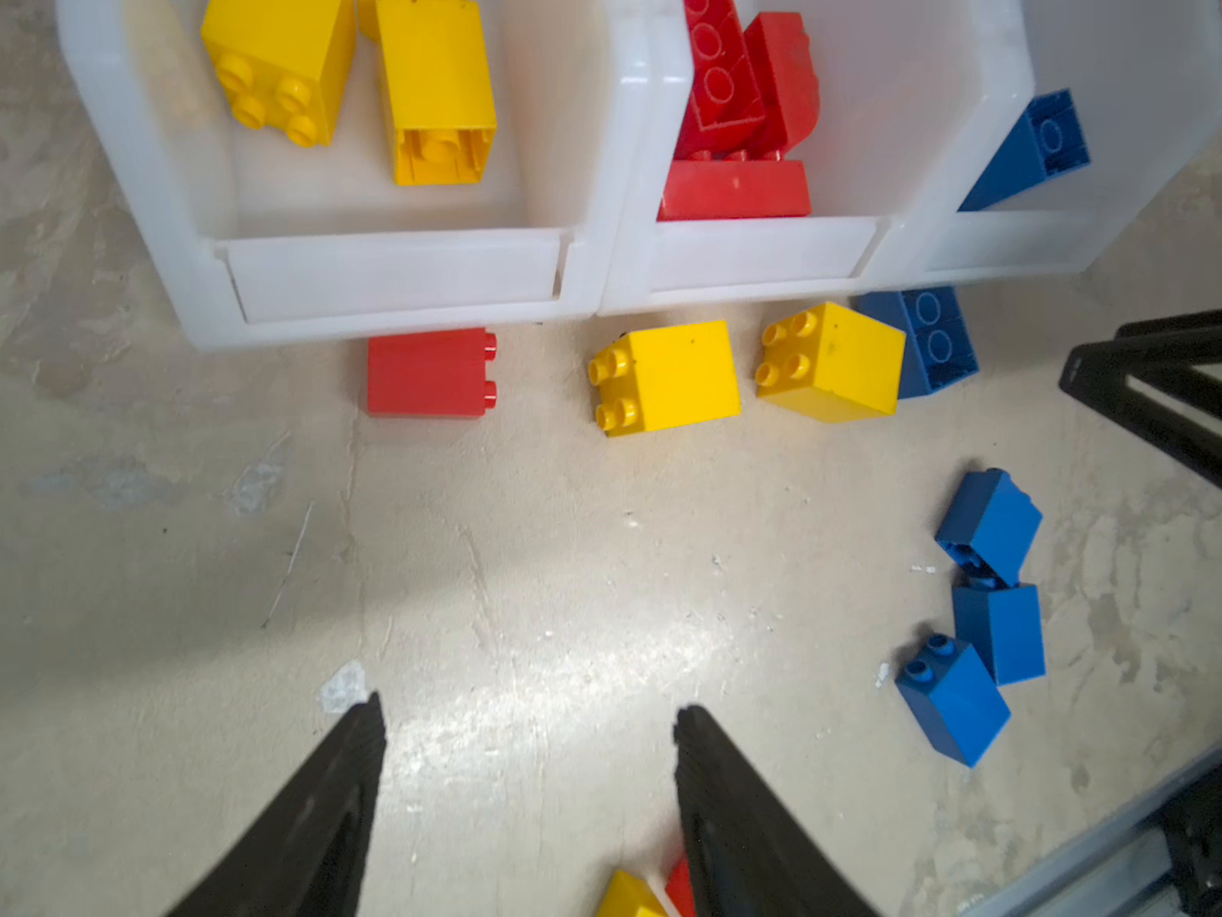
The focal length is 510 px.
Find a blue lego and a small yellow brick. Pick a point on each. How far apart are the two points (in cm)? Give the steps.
Blue lego: at (946, 685), depth ~ 21.3 cm
Small yellow brick: at (279, 46), depth ~ 14.4 cm
Difference across the image ~ 31.3 cm
Depth difference = 21.3 - 14.4 = 6.9 cm
Distance = sqrt(difference across the image**2 + depth difference**2) = sqrt(31.3**2 + 6.9**2) = 32.1 cm
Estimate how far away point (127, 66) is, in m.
0.096
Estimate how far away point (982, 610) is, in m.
0.223
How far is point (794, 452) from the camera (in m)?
0.218
